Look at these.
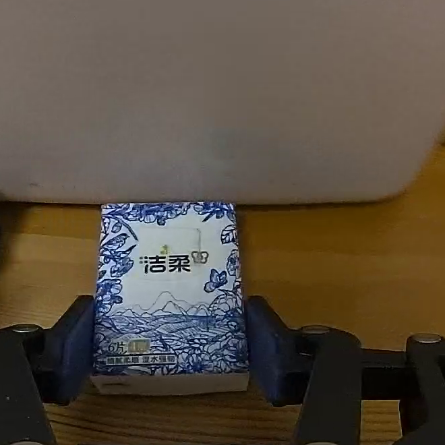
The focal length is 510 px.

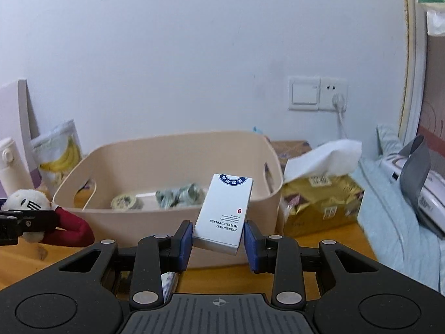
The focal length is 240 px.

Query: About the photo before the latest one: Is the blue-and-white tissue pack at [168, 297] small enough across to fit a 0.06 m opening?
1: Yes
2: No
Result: 1
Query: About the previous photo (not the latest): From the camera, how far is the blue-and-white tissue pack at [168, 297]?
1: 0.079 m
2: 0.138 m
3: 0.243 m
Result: 2
